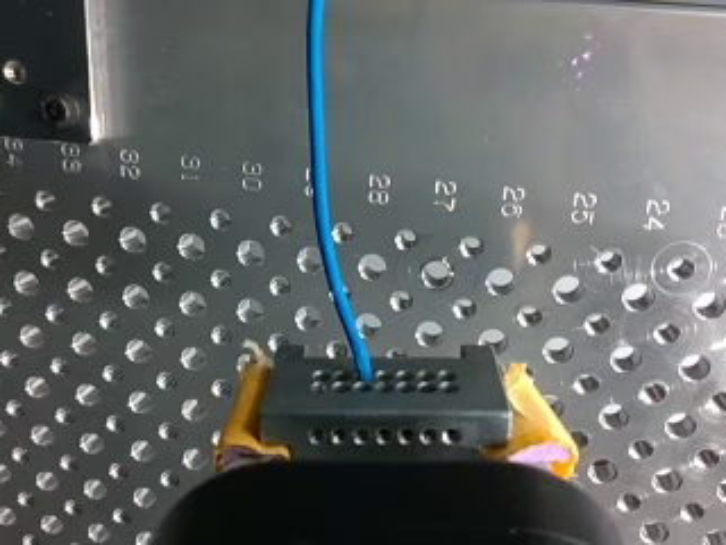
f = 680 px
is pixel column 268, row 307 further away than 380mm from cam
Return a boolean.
False
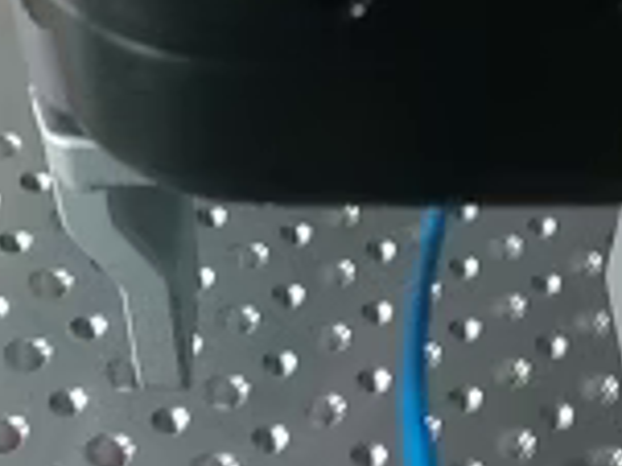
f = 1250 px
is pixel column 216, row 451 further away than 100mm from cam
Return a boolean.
True
